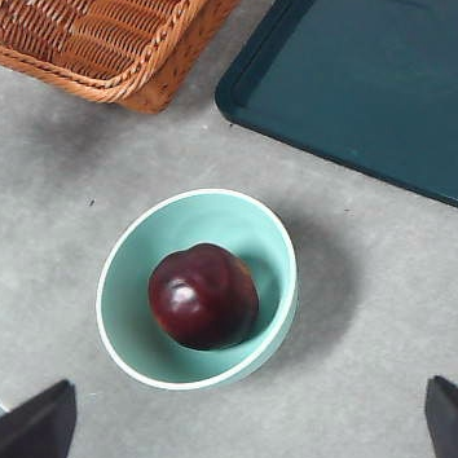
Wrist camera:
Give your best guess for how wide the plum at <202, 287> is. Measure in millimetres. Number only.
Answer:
60
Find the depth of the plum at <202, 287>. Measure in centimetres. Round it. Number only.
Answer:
31
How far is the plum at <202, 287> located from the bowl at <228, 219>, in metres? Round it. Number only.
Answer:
0.07
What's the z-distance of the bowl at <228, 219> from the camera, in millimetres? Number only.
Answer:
365
